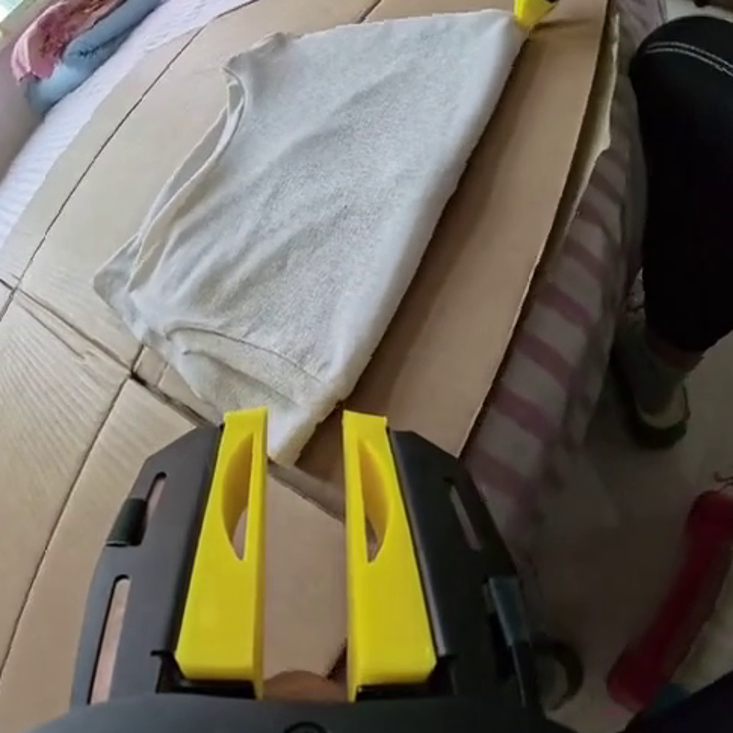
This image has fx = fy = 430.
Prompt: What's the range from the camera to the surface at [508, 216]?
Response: about 0.255 m

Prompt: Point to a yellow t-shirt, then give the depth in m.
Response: I can't find the yellow t-shirt in this picture.

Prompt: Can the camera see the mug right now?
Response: no

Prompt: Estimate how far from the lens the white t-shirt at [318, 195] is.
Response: about 0.308 m

